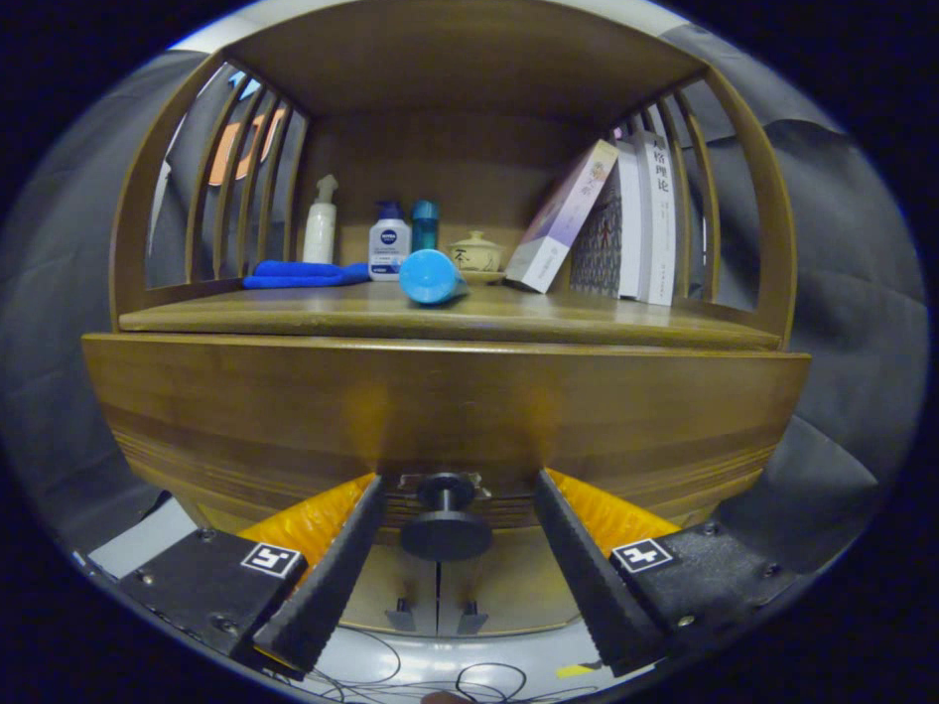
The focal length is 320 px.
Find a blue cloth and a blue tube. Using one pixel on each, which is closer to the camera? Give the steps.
Blue cloth: pixel (276, 275), depth: about 32.6 cm
Blue tube: pixel (431, 278), depth: about 16.4 cm
Compare the depths: 16.4 < 32.6
Closer to the camera: blue tube
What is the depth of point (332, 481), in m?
0.145
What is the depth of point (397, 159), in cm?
41.7
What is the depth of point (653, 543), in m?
0.063
